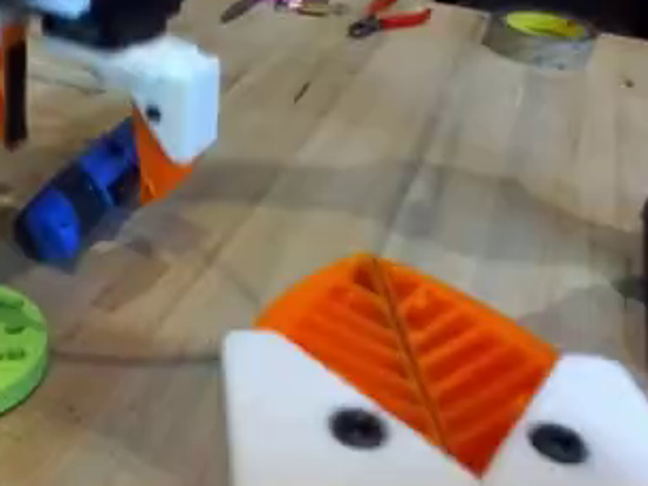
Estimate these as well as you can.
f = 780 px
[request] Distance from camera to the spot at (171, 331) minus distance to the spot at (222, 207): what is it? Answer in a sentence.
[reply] Depth difference is -10.8 cm.
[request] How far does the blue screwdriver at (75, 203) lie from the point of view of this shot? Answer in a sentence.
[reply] Its depth is about 44.2 cm.
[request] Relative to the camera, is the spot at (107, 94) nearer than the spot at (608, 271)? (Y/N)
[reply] N
